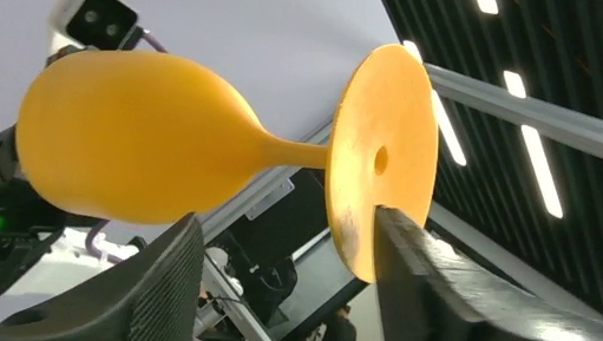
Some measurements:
What depth would a depth sensor at the camera report for the surface at (170, 94)?
0.199m
Looking at this photo, what's the depth of the surface at (530, 30)?
2.282m
How much distance separates the camera from the surface at (364, 30)?
0.883m
How much more remote from the camera is the surface at (421, 157) than the surface at (73, 321)?
0.116m
Would you say the surface at (523, 225) is behind the surface at (106, 64), depth-wise, from the camera's view?
yes
Can you measure the surface at (106, 64) to the surface at (523, 225)?
3.826m
